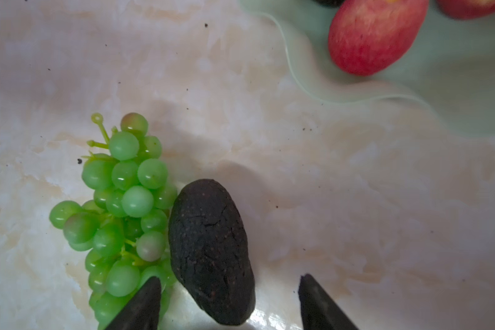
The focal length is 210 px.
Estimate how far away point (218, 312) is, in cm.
12.6
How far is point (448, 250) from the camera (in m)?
0.143
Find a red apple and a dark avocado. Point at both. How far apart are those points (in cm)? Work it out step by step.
Red apple: at (380, 15), depth ≈ 12.5 cm
Dark avocado: at (210, 262), depth ≈ 12.2 cm
Offset across the image ≈ 17.0 cm
Depth offset = 12.5 - 12.2 = 0.3 cm
Straight-line distance = √(offset across the image² + depth offset²) = √(17.0² + 0.3²) = 17.0 cm
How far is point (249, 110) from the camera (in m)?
0.181
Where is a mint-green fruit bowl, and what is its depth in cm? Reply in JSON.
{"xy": [461, 71], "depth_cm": 14.9}
